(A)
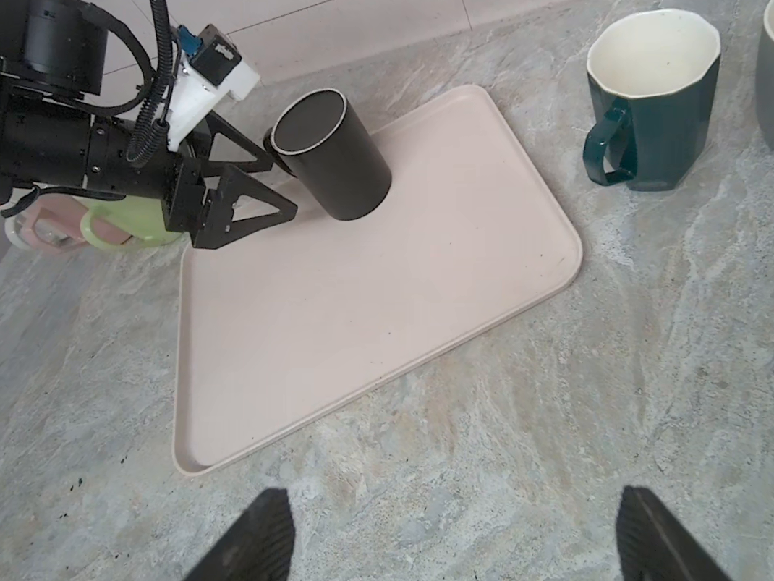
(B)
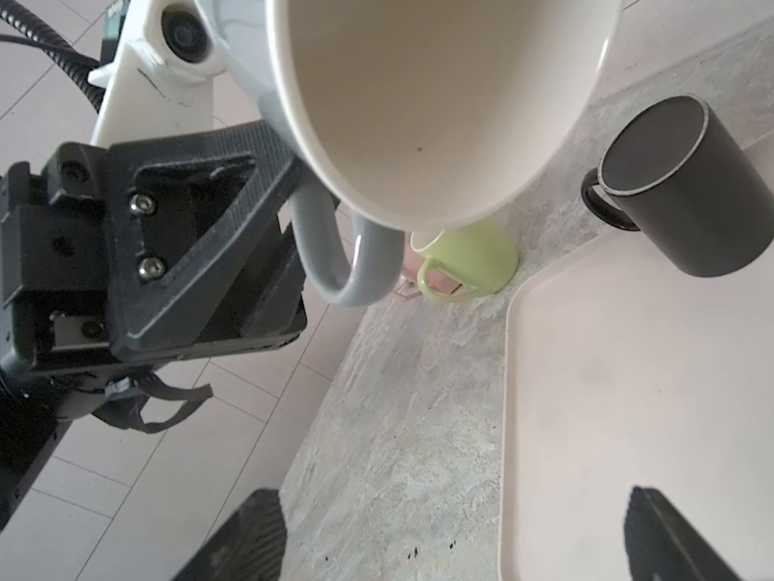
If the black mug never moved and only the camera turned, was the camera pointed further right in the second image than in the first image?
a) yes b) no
b) no
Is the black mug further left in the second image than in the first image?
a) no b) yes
a) no
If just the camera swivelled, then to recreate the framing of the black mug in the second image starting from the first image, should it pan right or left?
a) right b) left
b) left
